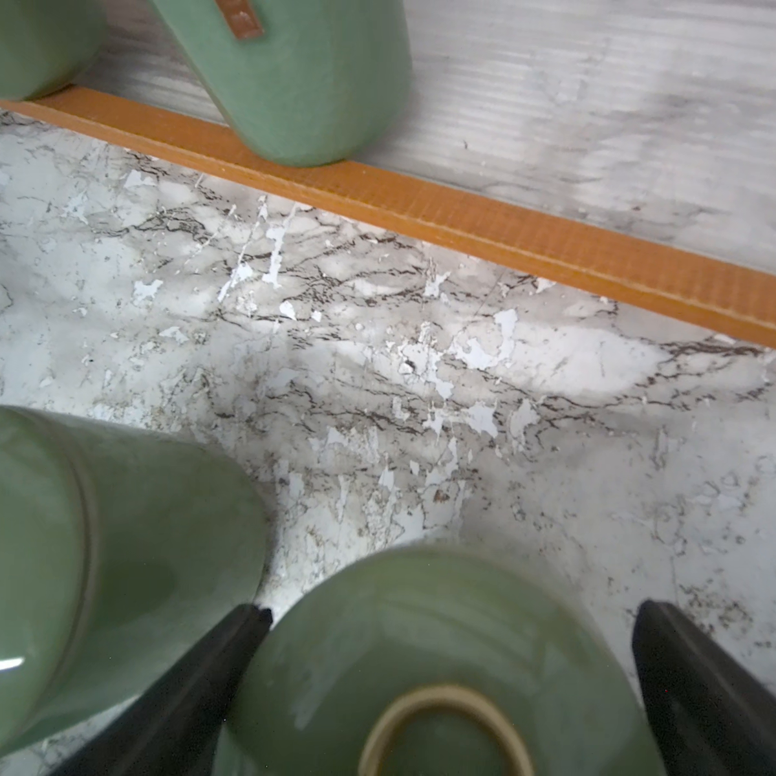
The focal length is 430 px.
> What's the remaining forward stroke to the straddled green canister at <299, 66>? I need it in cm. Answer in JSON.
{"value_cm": 9.3}
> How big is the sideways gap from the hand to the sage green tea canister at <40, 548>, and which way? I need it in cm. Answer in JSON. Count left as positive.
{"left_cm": 8.4}
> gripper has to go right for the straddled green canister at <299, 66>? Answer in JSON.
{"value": false}
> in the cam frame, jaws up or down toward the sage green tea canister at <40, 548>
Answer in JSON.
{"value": "up"}
